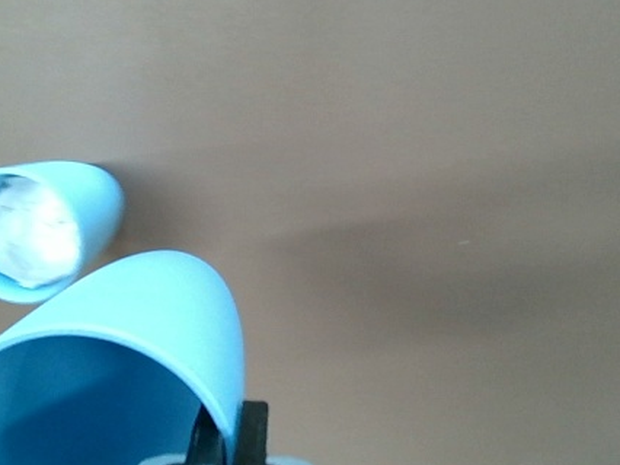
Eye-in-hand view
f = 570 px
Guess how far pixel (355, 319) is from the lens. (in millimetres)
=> 421 mm
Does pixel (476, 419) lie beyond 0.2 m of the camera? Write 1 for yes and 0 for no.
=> 1
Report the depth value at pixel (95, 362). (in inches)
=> 8.0 in
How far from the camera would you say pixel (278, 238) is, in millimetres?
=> 407 mm
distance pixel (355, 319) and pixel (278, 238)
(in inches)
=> 3.3 in
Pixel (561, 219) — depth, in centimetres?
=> 39.8 cm
